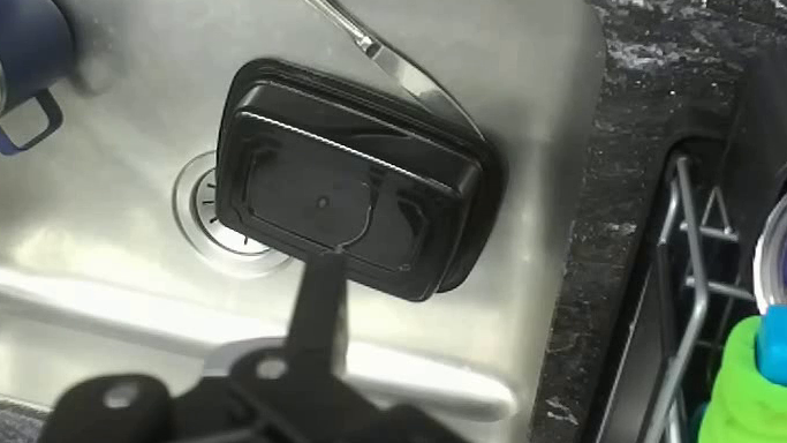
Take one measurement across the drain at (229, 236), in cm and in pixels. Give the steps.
Real span ≈ 10.9 cm
Edge pixels: (182, 170), (255, 273)
Span in pixels = sqrt((255 - 182)^2 + (273 - 170)^2) = 126 px
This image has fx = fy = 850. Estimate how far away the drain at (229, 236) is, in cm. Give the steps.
Depth = focal length * real span / span in pixels = 850 * 10.9 / 126 = 73.5 cm
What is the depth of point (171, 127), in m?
0.68
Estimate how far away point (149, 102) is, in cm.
67.3
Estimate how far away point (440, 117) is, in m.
0.63
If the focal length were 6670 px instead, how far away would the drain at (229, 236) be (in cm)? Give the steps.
Depth = focal length * real span / span in pixels = 6670 * 10.9 / 126 = 577.0 cm
